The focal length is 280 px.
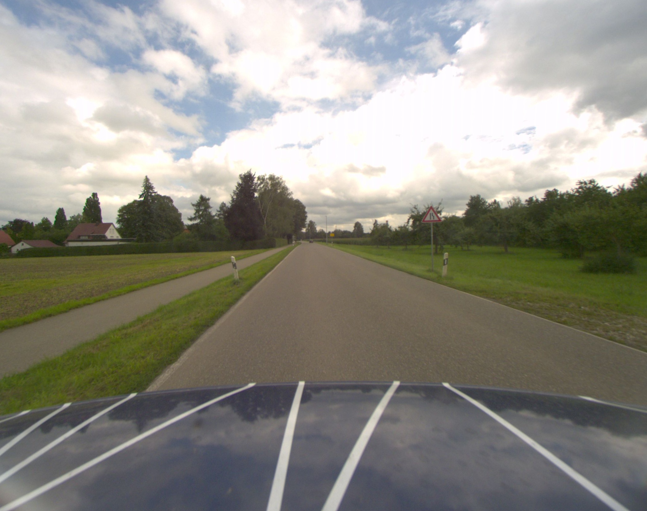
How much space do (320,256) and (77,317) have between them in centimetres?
1821

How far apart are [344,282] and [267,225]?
64709 millimetres

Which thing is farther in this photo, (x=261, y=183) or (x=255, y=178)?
(x=261, y=183)

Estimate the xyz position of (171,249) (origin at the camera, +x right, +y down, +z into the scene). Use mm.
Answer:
(-40157, -1598, 70339)

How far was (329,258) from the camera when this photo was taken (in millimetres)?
22759

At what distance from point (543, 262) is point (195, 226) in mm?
70313

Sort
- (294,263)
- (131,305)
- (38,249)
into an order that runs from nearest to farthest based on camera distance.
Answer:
(131,305) → (294,263) → (38,249)

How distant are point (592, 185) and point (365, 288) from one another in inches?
2252

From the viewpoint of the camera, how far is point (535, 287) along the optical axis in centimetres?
1013

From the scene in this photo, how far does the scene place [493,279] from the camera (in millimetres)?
11932

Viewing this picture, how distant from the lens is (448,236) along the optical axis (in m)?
35.6

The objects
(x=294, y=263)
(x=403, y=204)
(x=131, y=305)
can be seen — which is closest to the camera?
(x=131, y=305)

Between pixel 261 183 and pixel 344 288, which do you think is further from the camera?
pixel 261 183

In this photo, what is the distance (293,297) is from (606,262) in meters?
18.1

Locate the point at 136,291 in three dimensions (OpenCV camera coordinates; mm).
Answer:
(-8183, 1538, 11676)

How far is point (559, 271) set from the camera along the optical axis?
58.9ft

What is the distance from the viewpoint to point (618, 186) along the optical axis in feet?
144

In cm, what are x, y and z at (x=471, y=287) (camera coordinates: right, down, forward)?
(490, 105, 993)

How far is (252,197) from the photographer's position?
69646 millimetres

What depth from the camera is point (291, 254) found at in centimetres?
2820

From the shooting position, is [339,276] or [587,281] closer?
[339,276]

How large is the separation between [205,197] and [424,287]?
7585cm

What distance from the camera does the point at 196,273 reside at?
18.1 metres
